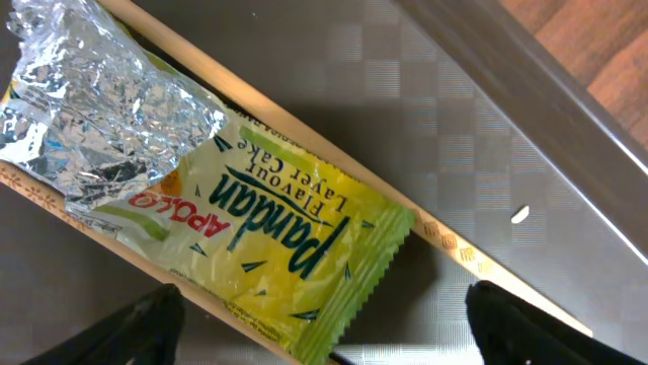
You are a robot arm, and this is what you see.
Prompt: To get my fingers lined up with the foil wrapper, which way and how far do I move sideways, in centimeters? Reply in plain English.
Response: About 6.4 cm left.

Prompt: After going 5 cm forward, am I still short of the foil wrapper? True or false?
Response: false

